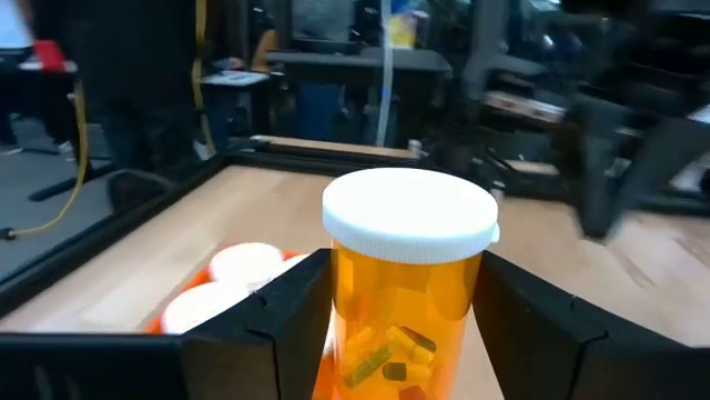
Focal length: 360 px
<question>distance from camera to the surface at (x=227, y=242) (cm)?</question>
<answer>37.4 cm from the camera.</answer>
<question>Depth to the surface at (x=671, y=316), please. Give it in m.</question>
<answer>It's about 0.310 m away.</answer>
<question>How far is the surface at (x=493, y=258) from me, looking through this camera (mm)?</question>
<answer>Approximately 95 mm.</answer>
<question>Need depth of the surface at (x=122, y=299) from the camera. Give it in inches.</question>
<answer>11.4 in or so.</answer>
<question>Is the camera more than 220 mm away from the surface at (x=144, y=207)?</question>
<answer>yes</answer>
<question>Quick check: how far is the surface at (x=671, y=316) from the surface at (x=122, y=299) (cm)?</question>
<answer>approx 46.7 cm</answer>
